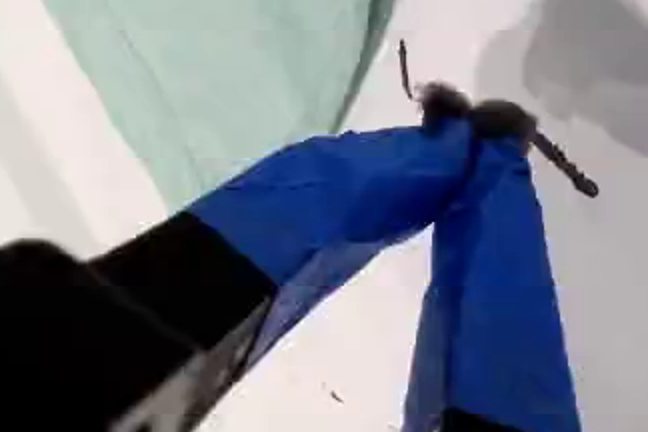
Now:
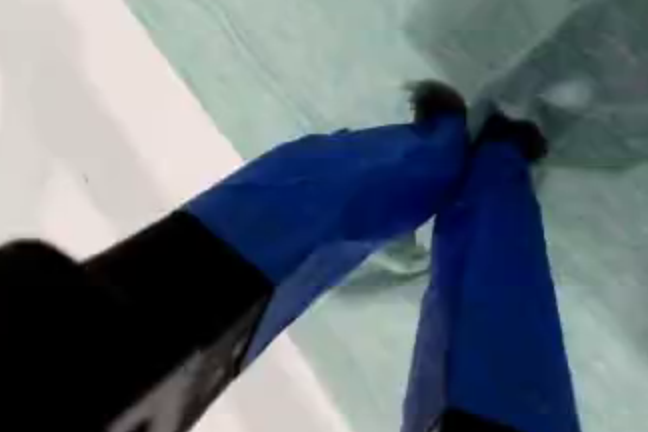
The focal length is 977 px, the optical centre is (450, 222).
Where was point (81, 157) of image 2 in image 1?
out of view
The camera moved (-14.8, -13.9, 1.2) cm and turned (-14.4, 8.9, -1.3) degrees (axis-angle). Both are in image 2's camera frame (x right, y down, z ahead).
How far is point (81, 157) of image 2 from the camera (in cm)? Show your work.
Same point in image 1: out of view, so can't triangulate
Depth by eye: about 32.5 cm
